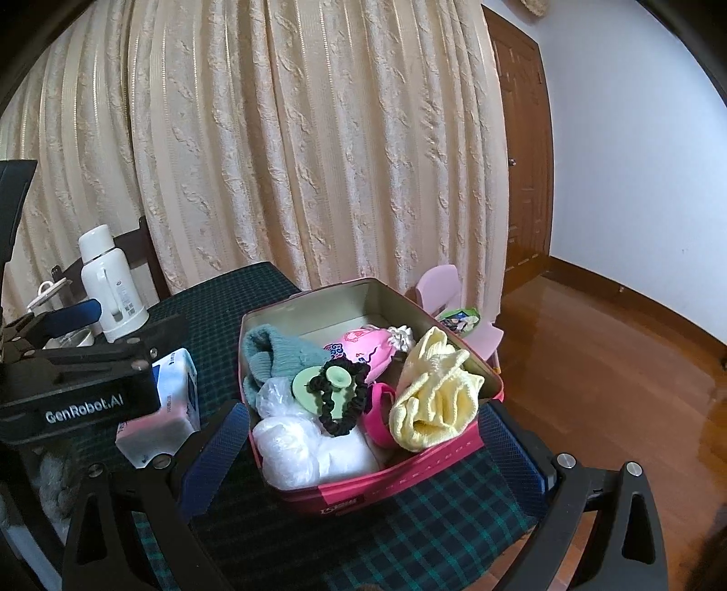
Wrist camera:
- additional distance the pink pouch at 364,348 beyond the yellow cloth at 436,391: 4 inches.
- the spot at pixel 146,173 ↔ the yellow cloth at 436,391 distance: 30 inches.
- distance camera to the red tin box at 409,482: 7 inches.
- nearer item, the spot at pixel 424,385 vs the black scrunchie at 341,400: The spot at pixel 424,385.
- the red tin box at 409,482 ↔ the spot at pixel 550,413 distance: 46 inches.
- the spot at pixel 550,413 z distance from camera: 38 inches.
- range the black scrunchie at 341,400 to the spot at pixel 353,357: 2 inches.
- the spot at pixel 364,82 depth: 27 inches.
